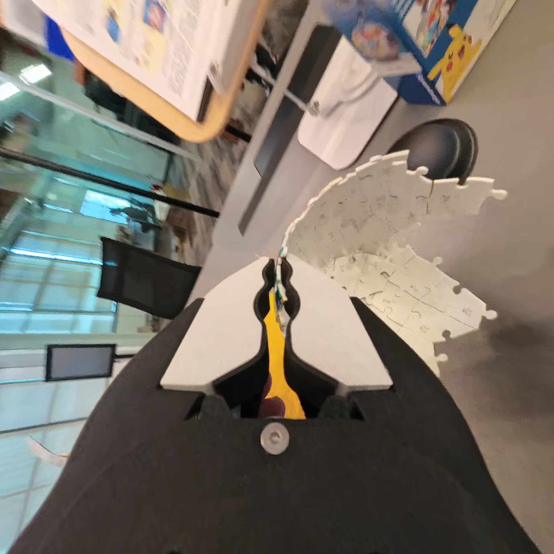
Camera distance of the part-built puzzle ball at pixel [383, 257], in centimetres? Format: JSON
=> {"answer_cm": 18.6}
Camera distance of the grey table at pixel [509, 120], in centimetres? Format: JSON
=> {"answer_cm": 17.6}
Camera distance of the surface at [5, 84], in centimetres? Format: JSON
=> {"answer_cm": 306.8}
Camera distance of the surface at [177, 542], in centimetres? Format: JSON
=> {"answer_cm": 3.7}
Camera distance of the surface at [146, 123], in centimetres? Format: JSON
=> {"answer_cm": 416.2}
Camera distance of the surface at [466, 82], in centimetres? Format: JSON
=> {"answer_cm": 20.3}
